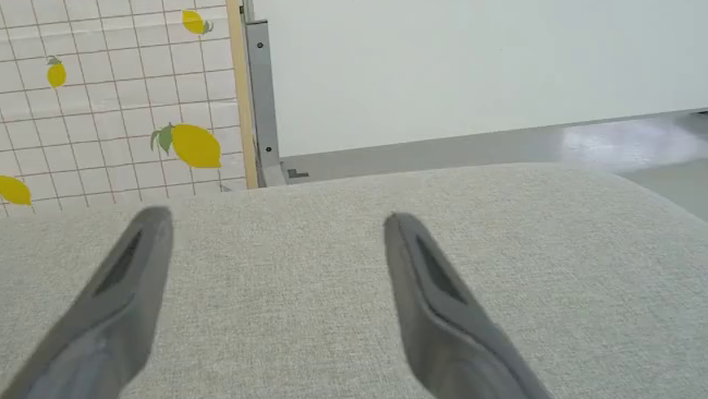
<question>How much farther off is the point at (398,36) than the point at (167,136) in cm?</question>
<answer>18.9 centimetres</answer>
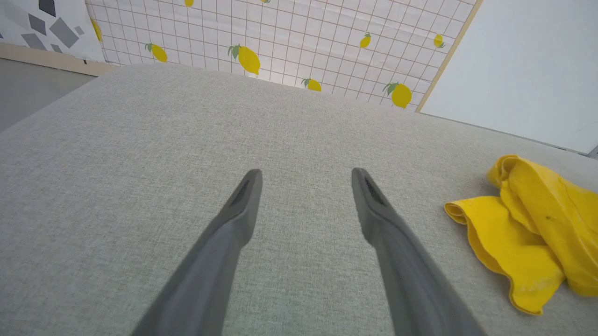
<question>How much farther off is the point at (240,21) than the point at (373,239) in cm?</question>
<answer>66.2 centimetres</answer>
